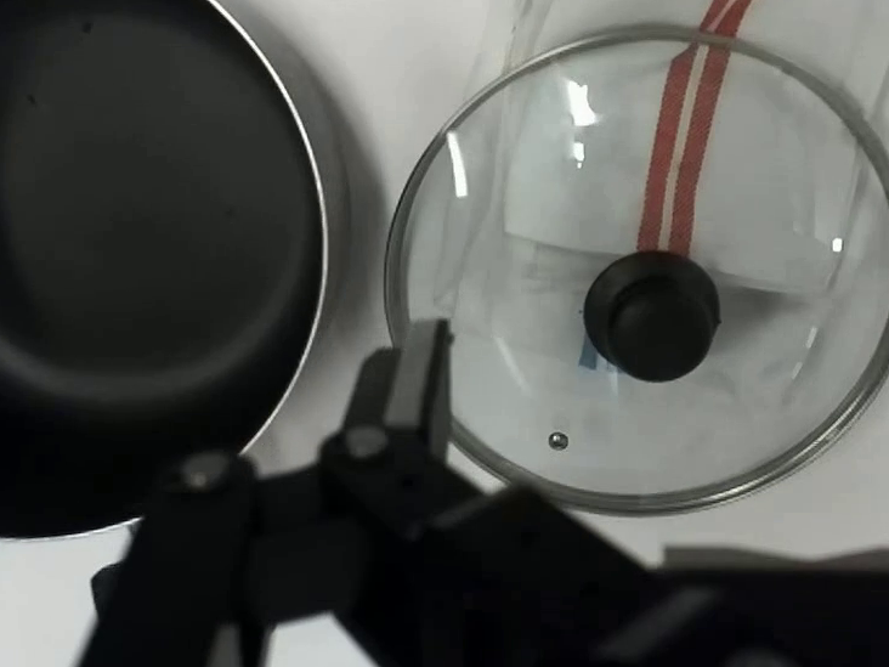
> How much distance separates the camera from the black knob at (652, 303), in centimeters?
40.1
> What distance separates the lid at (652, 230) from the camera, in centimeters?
42.0
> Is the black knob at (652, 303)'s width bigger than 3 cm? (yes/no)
yes
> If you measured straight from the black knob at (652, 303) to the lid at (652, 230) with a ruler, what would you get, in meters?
0.039
